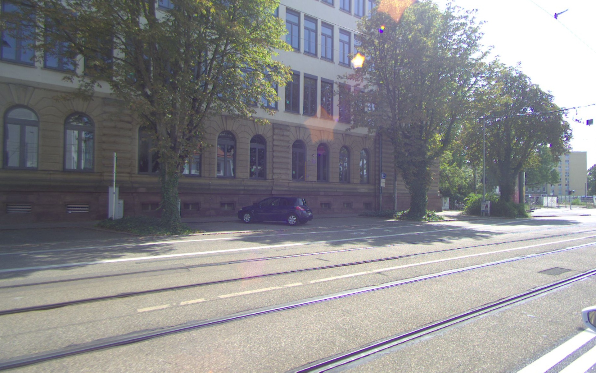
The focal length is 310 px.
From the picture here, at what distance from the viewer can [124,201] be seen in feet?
53.8

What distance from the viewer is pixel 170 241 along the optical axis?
941 centimetres

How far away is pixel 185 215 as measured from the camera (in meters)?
17.9

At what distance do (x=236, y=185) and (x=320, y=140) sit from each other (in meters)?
7.84

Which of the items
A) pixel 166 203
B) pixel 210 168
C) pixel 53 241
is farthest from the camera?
pixel 210 168

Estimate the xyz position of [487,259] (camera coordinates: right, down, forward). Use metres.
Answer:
(4.45, 1.60, 7.26)

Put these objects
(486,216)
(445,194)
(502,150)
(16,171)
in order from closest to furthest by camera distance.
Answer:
(16,171) < (486,216) < (502,150) < (445,194)

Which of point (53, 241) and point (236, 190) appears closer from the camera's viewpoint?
point (53, 241)

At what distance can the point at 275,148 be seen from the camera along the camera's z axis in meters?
21.5

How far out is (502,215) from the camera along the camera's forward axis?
2527cm

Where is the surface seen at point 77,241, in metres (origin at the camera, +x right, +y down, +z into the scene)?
(-6.91, 1.56, 9.47)

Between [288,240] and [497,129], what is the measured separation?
909 inches

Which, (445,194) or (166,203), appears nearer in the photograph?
(166,203)

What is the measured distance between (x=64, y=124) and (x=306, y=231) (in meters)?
13.5

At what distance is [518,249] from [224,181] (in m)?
15.7

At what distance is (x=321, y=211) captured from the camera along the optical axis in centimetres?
2345

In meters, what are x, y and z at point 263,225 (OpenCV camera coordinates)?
(-1.74, 1.64, 14.30)

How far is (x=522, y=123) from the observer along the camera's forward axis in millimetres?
24510

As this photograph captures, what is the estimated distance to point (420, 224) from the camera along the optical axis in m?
16.1

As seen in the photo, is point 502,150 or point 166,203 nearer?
point 166,203

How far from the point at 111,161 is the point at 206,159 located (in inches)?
229

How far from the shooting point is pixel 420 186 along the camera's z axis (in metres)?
21.0

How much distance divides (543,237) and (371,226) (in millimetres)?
6467
